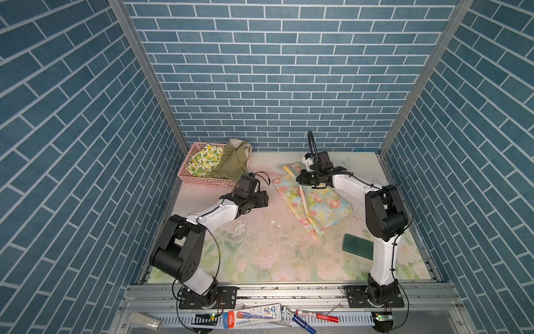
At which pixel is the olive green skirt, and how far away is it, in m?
(233, 164), 1.075 m
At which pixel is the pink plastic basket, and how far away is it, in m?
(217, 164), 1.147 m
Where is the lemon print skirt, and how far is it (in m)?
(199, 161), 1.147 m
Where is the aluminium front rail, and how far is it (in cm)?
(437, 310), 77.6 cm
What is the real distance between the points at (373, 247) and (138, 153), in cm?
93.6
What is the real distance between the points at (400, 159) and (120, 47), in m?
1.358
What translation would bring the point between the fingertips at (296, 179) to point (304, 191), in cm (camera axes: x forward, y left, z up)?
0.6, -3.9, -5.8
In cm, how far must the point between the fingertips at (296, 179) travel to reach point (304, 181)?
10.6
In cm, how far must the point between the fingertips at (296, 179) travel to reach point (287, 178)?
11.4
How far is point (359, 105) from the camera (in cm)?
104.3
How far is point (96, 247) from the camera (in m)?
0.635
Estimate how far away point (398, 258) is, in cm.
85.5
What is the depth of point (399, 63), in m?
0.887
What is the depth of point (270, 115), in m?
1.085
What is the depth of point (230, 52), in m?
0.849
